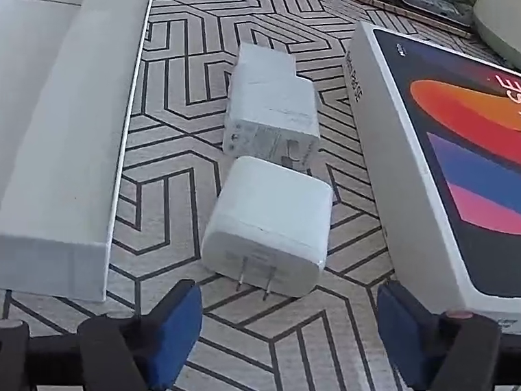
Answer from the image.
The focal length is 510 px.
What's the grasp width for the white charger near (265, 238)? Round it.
Close to 0.05 m.
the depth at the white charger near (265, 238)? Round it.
0.21 m from the camera.
